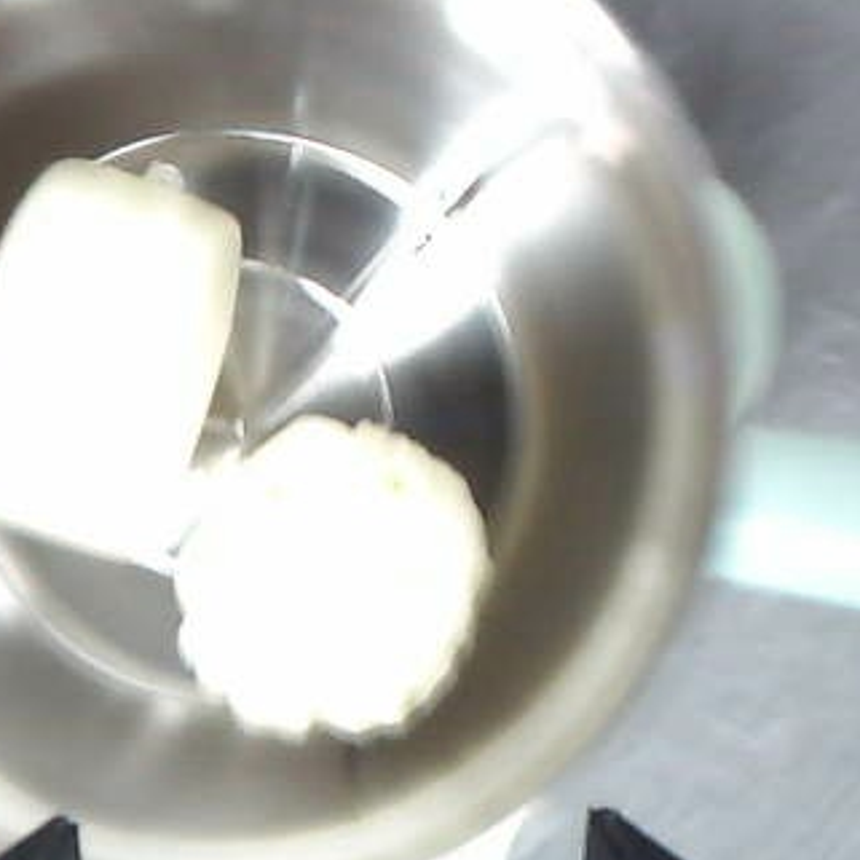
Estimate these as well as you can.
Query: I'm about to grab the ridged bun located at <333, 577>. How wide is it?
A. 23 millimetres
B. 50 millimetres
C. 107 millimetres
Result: B
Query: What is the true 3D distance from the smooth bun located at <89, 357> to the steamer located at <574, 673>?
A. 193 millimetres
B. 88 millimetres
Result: B
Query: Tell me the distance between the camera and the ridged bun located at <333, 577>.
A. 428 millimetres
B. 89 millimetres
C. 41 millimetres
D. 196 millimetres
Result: D
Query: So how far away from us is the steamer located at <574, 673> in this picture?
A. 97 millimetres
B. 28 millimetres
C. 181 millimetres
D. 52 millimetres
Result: C
